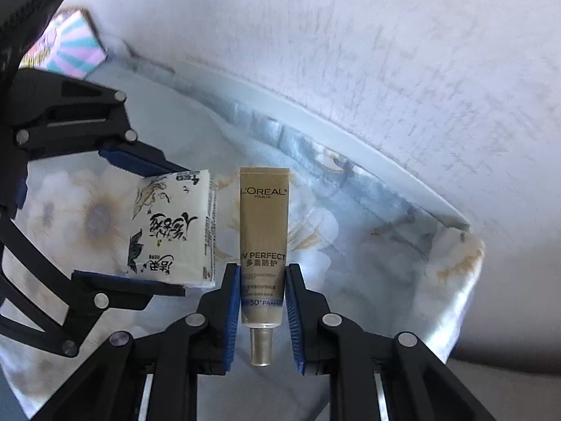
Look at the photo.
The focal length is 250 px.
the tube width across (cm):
2.0
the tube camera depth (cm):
11.5
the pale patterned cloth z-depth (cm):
16.1
